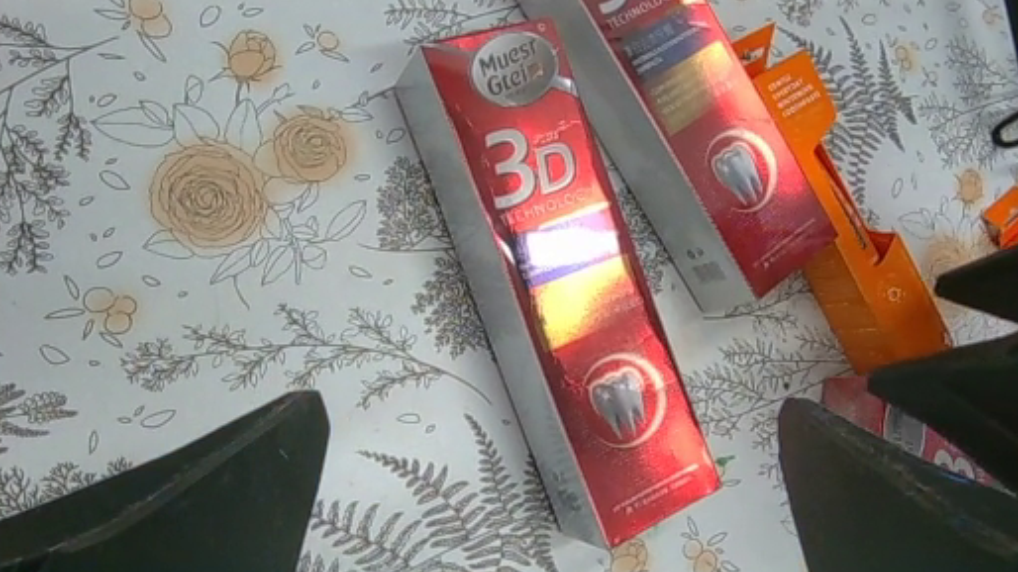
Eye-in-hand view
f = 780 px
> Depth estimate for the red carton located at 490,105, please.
It's about 28.1cm away.
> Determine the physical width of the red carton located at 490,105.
Just about 6.4cm.
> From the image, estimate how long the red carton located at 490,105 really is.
Somewhere around 19.2cm.
